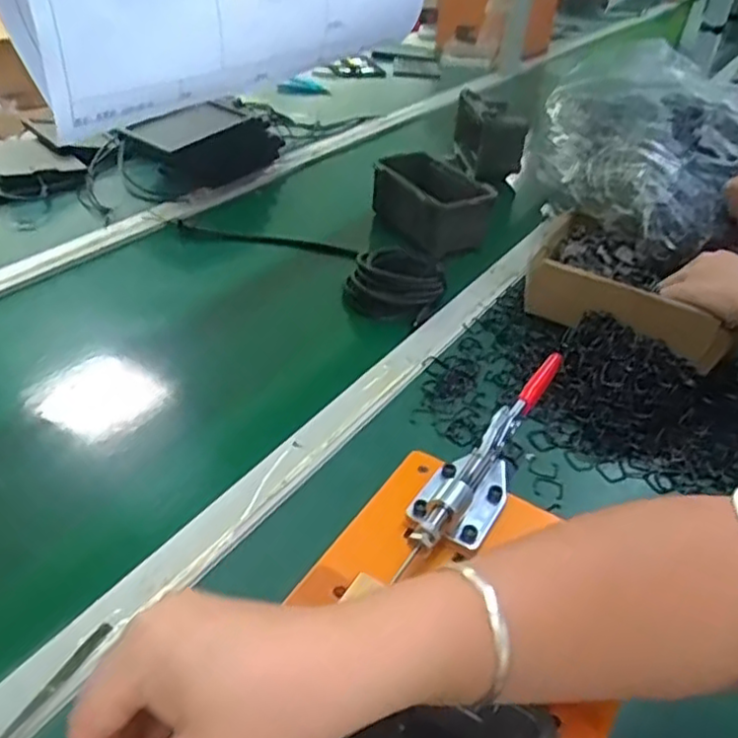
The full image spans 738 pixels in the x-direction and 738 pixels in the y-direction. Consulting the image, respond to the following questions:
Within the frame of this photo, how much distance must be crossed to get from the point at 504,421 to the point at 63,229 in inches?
26.73

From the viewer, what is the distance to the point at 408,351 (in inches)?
27.04

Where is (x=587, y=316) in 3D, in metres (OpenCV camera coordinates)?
(0.216, -0.052, 0.669)

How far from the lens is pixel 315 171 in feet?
3.559

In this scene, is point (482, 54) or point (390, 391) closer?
point (390, 391)

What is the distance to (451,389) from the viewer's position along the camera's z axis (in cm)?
65.8

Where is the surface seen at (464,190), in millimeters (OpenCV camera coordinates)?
(123, -231, 877)

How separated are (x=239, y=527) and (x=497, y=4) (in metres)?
1.254

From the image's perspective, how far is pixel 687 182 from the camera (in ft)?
2.541

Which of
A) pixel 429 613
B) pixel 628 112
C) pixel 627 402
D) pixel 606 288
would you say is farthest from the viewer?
pixel 628 112

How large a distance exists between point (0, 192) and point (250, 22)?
713 millimetres

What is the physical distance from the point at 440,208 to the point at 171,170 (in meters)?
0.434

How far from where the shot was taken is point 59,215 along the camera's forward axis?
904mm

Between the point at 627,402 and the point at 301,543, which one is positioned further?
the point at 627,402

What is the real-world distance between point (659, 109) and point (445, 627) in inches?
30.14

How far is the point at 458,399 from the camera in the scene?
0.651 meters

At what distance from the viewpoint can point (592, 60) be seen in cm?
88.2

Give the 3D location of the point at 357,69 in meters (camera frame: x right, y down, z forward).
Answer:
(-0.025, -0.658, 1.488)

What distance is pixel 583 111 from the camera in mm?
864

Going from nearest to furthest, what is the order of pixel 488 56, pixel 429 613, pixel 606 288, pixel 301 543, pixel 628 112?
1. pixel 429 613
2. pixel 301 543
3. pixel 606 288
4. pixel 628 112
5. pixel 488 56

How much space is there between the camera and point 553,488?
57.2 cm

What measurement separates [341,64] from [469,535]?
1.346 metres

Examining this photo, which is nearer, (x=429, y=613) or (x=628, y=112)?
(x=429, y=613)
